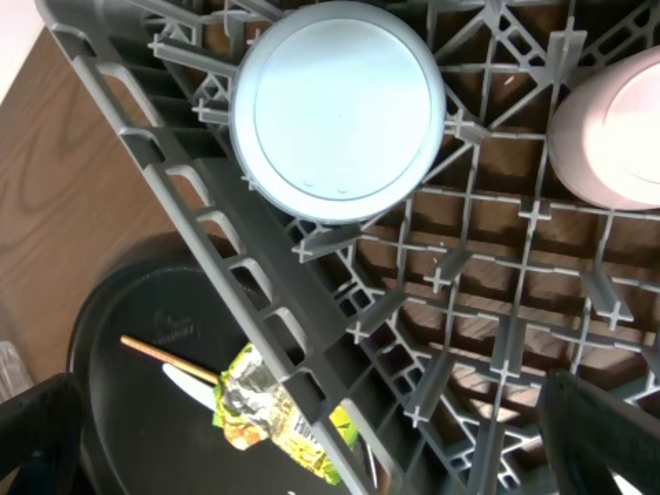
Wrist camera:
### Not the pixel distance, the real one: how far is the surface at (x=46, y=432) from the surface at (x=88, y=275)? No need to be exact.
Straight line: 18 inches.

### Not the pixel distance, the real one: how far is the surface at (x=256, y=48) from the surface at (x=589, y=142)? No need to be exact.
Straight line: 6 inches.

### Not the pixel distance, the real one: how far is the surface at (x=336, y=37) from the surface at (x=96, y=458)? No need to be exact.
Straight line: 21 inches.

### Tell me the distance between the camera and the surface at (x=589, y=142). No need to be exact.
Estimated at 7 inches.

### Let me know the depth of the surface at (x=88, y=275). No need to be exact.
Looks like 19 inches.

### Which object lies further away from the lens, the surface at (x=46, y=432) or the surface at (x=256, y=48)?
The surface at (x=256, y=48) sits farther back.

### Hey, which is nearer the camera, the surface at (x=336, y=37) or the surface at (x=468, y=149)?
Pretty sure it's the surface at (x=336, y=37).

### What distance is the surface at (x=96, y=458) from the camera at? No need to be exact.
It's roughly 20 inches from the lens.

